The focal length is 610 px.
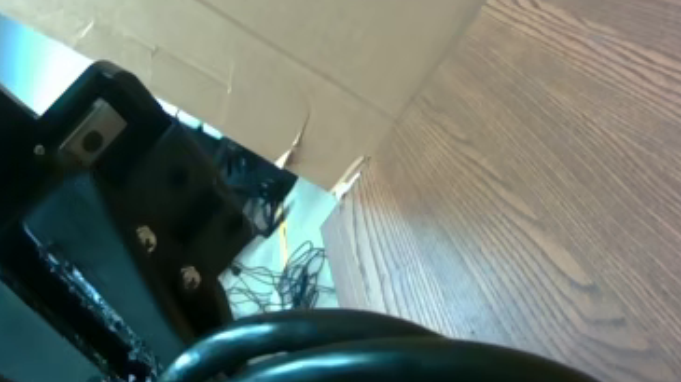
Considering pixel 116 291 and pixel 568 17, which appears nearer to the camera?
pixel 116 291

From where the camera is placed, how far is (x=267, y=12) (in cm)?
82.8

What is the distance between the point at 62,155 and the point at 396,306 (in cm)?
58.0

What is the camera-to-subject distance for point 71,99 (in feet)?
0.49

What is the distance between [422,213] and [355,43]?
276mm

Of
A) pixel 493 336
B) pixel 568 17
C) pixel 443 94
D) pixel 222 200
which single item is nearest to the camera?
pixel 222 200

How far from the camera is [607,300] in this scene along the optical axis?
0.47 metres

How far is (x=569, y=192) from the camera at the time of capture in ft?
1.82

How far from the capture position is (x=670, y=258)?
0.45 m

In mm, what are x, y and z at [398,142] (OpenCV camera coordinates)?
(77, -68, 878)

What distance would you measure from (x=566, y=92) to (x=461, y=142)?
0.471ft

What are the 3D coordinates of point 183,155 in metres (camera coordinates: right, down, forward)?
(-0.045, -0.010, 0.168)

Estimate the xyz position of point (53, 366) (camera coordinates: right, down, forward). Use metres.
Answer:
(-0.058, 0.036, 0.115)

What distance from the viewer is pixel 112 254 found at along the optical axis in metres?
0.12

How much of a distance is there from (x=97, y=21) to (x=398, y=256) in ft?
1.68

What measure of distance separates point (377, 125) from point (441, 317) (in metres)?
0.38

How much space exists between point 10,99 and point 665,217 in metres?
0.45

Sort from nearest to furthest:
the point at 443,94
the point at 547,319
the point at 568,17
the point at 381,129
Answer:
the point at 547,319 < the point at 568,17 < the point at 443,94 < the point at 381,129

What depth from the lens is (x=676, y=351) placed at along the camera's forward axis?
0.41 m

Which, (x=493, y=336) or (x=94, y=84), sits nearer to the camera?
(x=94, y=84)

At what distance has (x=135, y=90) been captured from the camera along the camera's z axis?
0.15m

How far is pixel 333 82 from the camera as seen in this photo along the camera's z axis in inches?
34.83

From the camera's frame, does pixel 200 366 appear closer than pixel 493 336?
Yes
